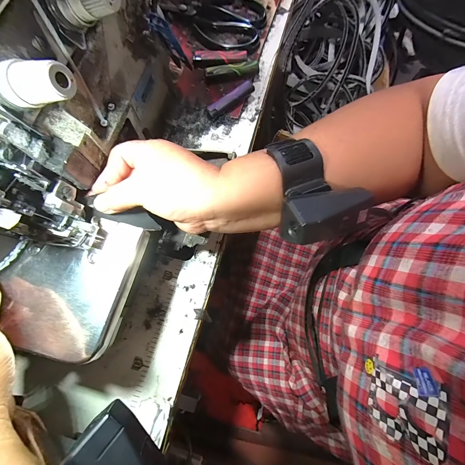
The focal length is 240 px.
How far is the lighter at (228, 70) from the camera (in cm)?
35.5
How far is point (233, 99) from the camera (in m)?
0.33
